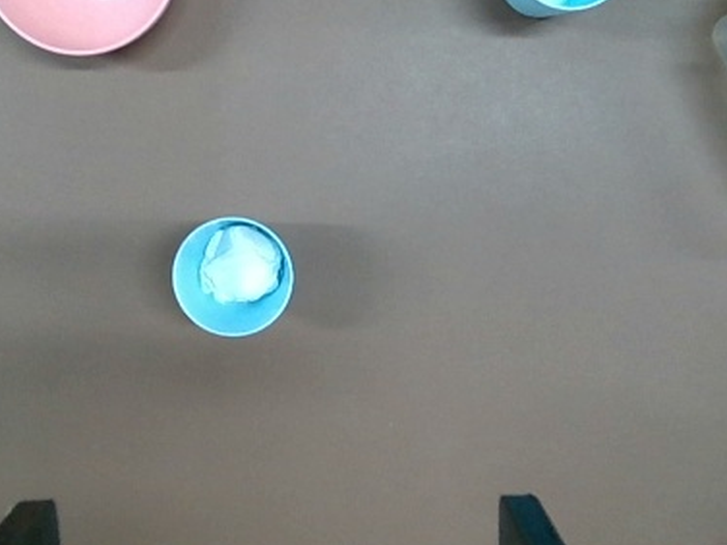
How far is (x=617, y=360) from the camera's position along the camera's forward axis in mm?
568

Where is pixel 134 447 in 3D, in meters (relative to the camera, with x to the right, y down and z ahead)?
(-0.175, 0.133, 0.569)

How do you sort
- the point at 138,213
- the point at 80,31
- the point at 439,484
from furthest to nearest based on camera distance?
1. the point at 439,484
2. the point at 138,213
3. the point at 80,31

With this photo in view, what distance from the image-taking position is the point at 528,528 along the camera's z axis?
135mm

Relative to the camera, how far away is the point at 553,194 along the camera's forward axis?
0.547 m

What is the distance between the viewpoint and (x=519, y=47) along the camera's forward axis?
53.0 cm

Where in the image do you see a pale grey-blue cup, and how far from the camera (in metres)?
(231, 279), 0.534 metres

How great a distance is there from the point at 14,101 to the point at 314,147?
0.724 ft

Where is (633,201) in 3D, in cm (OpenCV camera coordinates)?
(19.6, -5.2, 55.0)

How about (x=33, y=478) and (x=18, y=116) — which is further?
(x=33, y=478)

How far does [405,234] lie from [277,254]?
0.309 feet

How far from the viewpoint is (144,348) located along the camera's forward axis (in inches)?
21.95

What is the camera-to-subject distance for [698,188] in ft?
1.802

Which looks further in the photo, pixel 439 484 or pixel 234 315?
pixel 439 484

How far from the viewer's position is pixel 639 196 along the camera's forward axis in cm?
54.9

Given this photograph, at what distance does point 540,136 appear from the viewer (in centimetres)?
54.0

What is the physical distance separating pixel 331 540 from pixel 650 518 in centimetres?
24.5

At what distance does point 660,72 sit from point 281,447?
39.1 centimetres
